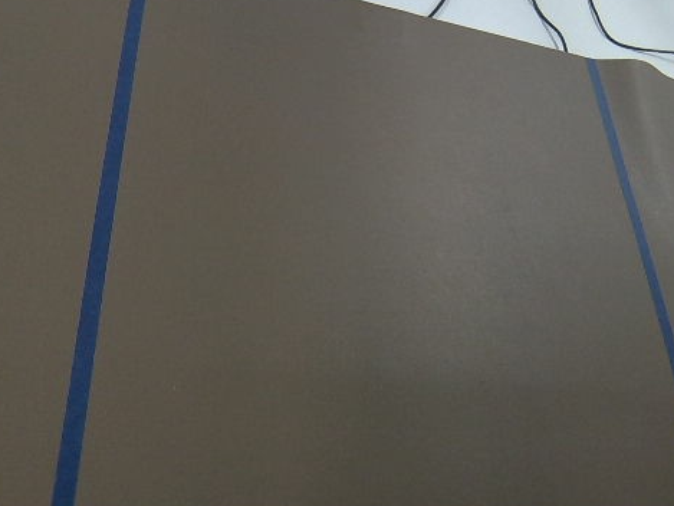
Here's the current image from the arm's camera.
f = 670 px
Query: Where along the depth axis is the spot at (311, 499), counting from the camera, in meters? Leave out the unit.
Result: 0.357
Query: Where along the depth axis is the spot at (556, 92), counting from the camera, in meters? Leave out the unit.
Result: 0.574
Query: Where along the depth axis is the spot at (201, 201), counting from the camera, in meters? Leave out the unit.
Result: 0.415
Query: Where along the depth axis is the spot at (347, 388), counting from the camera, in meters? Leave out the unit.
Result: 0.391
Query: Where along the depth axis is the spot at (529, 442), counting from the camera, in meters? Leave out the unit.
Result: 0.414
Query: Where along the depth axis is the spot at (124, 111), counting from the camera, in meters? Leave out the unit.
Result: 0.425
